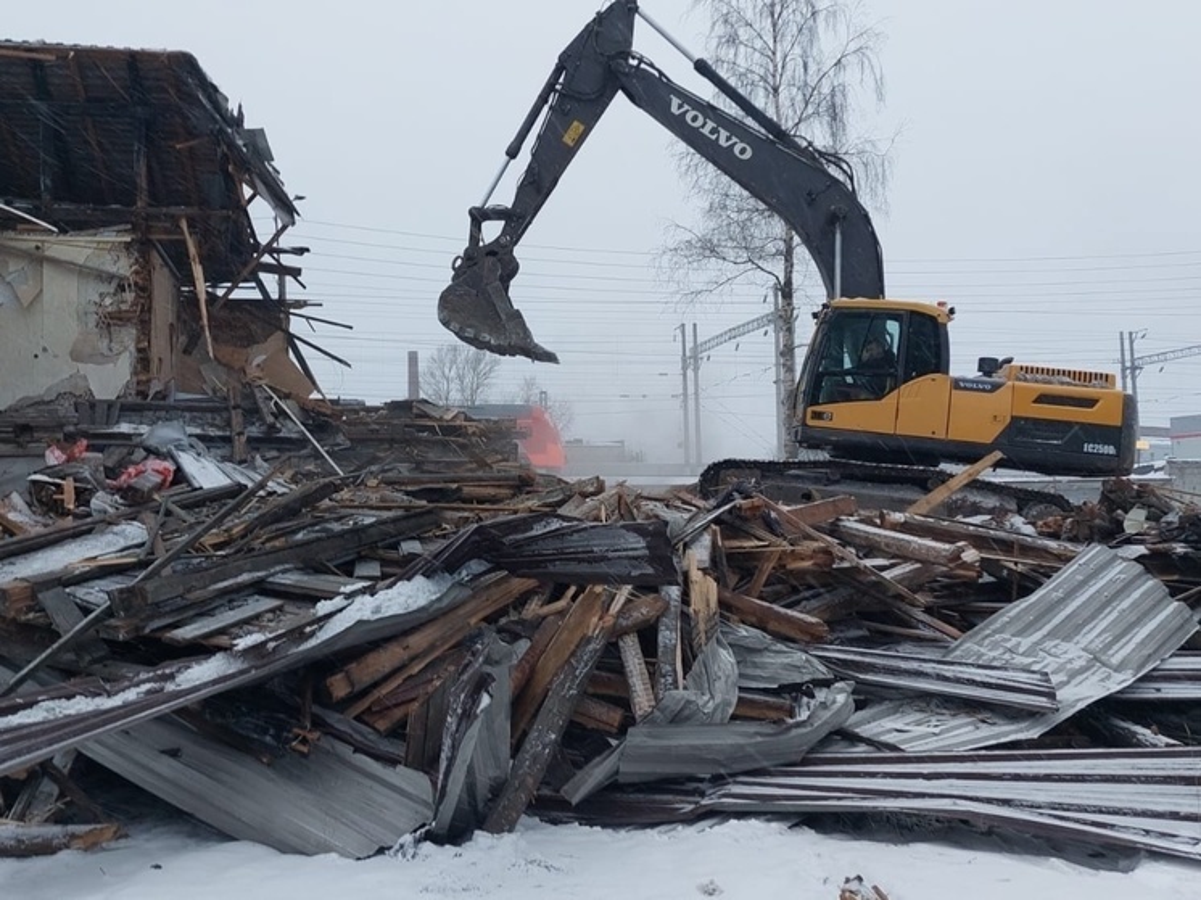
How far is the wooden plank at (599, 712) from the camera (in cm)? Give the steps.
Edges: (574, 709), (626, 725)
Actual size: about 26.8 cm
Apparent size = sqrt((626 - 574)^2 + (725 - 709)^2) = 54 px
Focal length: about 970 px
Distance from the camera = focal length * actual size / apparent size = 970 * 26.8 / 54 = 481.4 cm
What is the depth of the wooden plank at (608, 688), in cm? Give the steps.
Edges: (588, 682), (628, 691)
Actual size: about 20.9 cm
Apparent size = sqrt((628 - 588)^2 + (691 - 682)^2) = 41 px
Distance from the camera = focal length * actual size / apparent size = 970 * 20.9 / 41 = 494.5 cm
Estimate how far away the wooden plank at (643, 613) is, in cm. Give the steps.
Edges: (613, 624), (667, 602)
Actual size: about 30.0 cm
Apparent size = sqrt((667 - 613)^2 + (624 - 602)^2) = 58 px
Distance from the camera = focal length * actual size / apparent size = 970 * 30.0 / 58 = 501.7 cm
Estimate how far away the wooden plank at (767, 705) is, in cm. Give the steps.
Edges: (736, 704), (794, 711)
Actual size: about 28.8 cm
Apparent size = sqrt((794 - 736)^2 + (711 - 704)^2) = 58 px
Distance from the camera = focal length * actual size / apparent size = 970 * 28.8 / 58 = 481.7 cm
